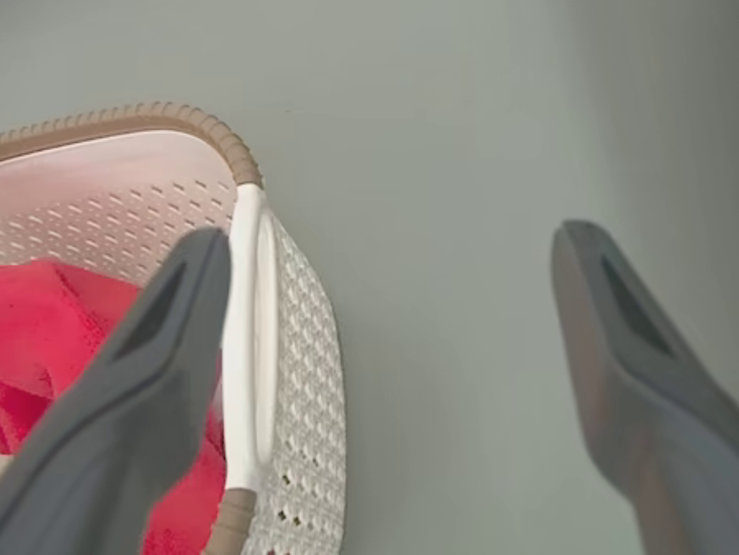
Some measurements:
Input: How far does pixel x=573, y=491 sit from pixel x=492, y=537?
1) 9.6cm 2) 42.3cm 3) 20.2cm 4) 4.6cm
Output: 4)
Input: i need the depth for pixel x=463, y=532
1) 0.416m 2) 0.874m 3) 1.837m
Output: 1)
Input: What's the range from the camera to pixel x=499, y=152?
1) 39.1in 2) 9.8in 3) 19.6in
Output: 3)
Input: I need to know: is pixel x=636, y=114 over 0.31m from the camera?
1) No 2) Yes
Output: 2)
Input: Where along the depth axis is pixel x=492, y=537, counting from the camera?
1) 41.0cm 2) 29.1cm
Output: 1)
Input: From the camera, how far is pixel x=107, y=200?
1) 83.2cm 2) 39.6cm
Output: 2)
